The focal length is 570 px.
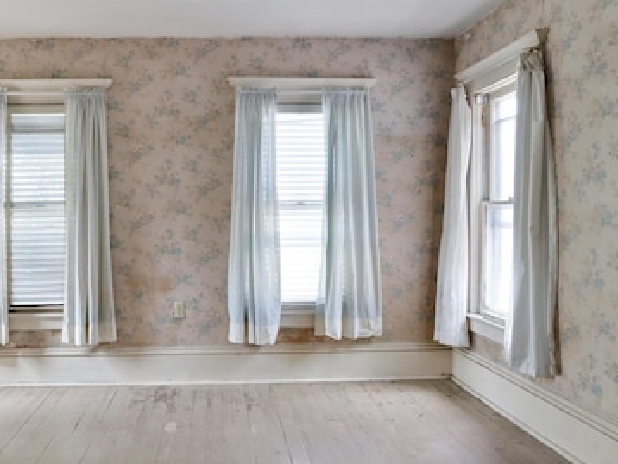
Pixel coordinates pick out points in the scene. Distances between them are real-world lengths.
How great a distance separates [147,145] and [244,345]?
164 cm

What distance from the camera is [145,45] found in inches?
161

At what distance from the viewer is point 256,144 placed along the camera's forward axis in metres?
4.07

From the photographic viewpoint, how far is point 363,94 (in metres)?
4.23

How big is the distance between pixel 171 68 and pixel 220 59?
36 centimetres

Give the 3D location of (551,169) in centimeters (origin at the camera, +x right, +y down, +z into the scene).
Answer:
(125, -32, 314)

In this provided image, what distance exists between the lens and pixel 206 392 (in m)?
3.96

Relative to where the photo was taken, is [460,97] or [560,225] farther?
[460,97]

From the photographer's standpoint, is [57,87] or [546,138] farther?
[57,87]

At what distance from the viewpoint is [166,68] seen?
4.11m

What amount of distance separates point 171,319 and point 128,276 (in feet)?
1.48

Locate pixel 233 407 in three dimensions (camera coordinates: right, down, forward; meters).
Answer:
(-0.50, 1.14, 3.66)

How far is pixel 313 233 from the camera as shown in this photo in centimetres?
428

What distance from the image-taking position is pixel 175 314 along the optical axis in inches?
163

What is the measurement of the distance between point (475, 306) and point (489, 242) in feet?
1.51

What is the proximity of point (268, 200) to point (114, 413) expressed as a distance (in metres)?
1.77

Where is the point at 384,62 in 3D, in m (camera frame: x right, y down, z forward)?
(0.54, -1.26, 4.35)

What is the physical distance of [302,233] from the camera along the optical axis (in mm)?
4263

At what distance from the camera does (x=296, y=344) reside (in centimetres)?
428

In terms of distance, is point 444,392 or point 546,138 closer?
point 546,138

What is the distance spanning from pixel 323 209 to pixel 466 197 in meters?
1.00
